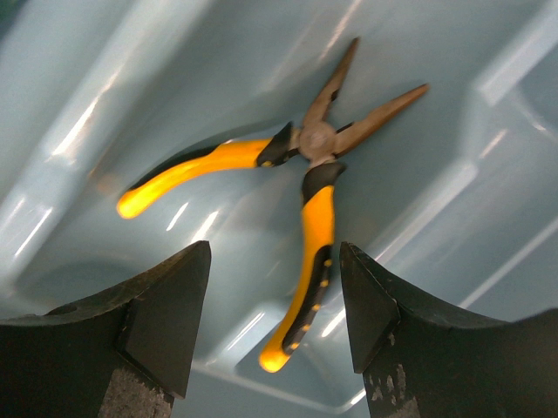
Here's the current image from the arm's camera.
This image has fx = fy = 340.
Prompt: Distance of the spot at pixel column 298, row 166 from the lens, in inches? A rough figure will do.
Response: 7 inches.

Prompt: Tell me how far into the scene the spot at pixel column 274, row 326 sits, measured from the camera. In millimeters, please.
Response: 192 millimeters.

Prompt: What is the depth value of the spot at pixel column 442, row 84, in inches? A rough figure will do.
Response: 7 inches.

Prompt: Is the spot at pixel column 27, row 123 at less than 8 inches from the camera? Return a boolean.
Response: True

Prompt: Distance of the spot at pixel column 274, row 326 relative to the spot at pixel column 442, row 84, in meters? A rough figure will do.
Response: 0.15 meters.

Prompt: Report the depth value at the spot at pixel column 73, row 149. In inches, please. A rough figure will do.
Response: 4 inches.

